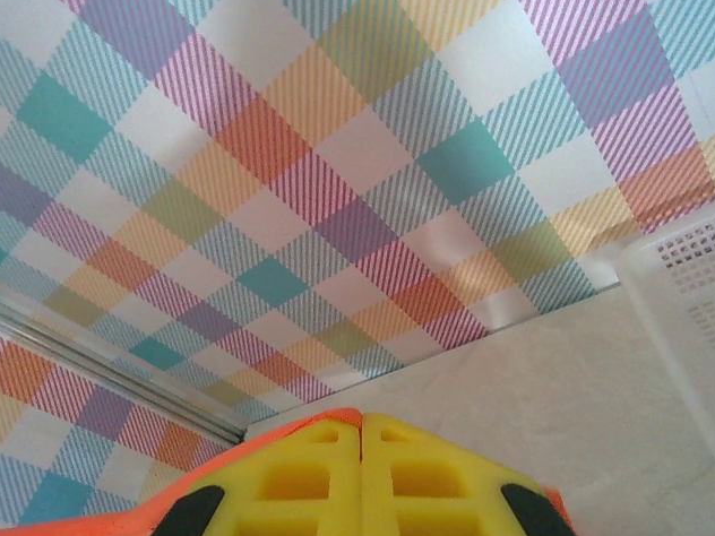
**Question:** Is pixel (x=32, y=95) in front of pixel (x=291, y=442), as seen from the camera?
A) No B) Yes
**Answer:** A

**Question:** What's the camera's distance to pixel (x=335, y=351)?
A) 45.4 centimetres B) 25.0 centimetres C) 149.8 centimetres D) 82.5 centimetres
**Answer:** D

**Question:** camera to pixel (x=257, y=415) distance pls
A) 102.4 centimetres B) 55.1 centimetres
**Answer:** A

**Question:** Is pixel (x=671, y=178) in excess of 100 centimetres from the lens?
A) Yes B) No
**Answer:** B

**Question:** Pixel (x=414, y=365) vs pixel (x=490, y=205): how much deeper into the scene is the first?
A) 23.8 centimetres B) 122.3 centimetres C) 41.1 centimetres D) 70.9 centimetres
**Answer:** A

**Question:** What's the as-the-crow-flies distance from pixel (x=414, y=365) to pixel (x=335, y=351)?
A) 14.8 centimetres B) 31.9 centimetres
**Answer:** A

